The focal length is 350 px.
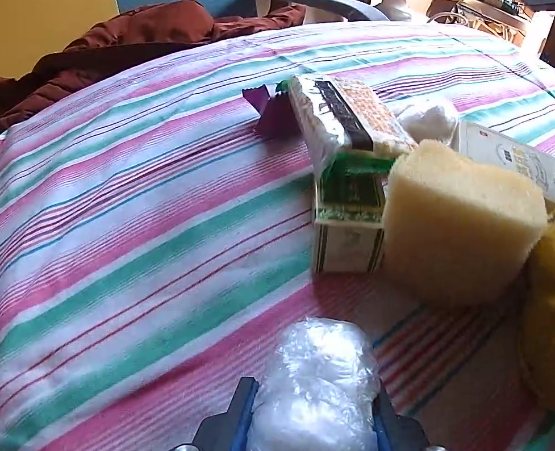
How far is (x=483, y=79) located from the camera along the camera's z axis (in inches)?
13.97

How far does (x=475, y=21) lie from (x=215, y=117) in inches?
73.78

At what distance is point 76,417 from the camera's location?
11.0 centimetres

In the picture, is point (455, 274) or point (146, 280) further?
point (146, 280)

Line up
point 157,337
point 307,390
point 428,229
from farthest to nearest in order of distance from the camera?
point 157,337, point 428,229, point 307,390

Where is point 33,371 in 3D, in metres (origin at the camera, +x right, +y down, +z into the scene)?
(-0.116, 0.060, 0.123)

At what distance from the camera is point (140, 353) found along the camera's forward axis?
0.429ft

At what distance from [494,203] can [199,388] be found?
0.409 feet

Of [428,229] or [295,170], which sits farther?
[295,170]

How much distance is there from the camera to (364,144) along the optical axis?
0.142 m

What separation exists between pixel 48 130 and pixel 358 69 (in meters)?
0.309

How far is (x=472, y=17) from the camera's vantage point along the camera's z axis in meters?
1.376

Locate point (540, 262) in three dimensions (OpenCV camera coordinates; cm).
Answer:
(9.8, 0.9, 10.4)

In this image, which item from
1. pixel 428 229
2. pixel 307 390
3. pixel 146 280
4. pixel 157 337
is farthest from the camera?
pixel 146 280

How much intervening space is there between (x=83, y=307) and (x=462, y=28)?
29.44 inches

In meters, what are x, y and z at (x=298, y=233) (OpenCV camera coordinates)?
(0.010, 0.004, 0.175)

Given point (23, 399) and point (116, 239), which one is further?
point (116, 239)

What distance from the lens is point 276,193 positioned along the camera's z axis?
197 mm

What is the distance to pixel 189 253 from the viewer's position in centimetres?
16.8

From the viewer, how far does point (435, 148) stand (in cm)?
12.1

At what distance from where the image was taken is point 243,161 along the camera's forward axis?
21.9cm

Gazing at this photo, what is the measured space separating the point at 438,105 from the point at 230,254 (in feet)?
0.438

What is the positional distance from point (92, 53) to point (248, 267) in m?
0.442
